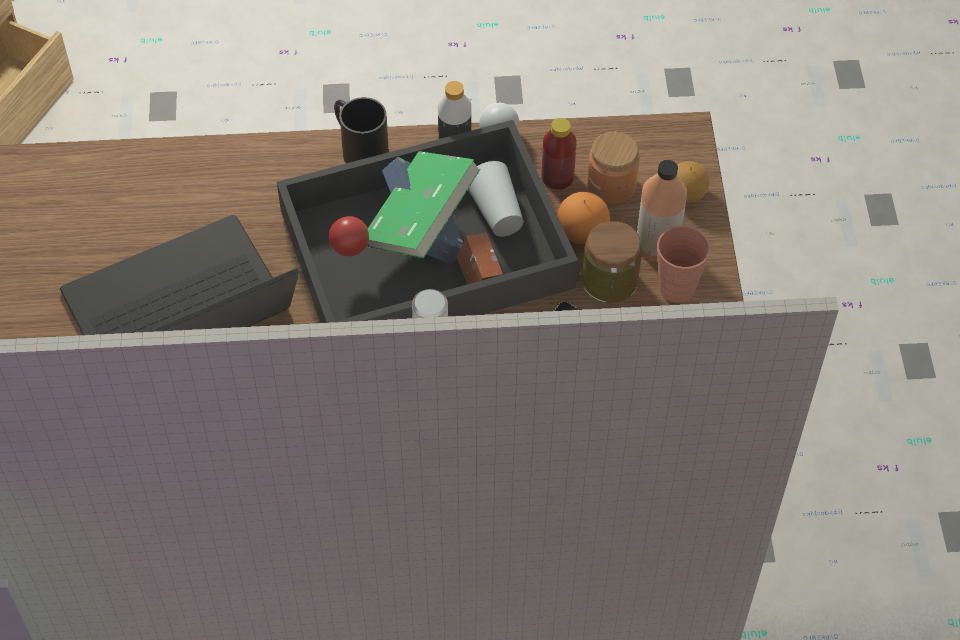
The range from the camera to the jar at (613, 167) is 2.86 meters.
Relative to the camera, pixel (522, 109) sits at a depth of 4.02 meters.
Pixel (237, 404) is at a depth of 2.35 meters.
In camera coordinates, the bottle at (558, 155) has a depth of 2.89 meters.
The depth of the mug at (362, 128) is 3.00 meters.
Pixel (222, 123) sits 3.99 meters from the camera.
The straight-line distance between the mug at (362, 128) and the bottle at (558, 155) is 0.34 meters.
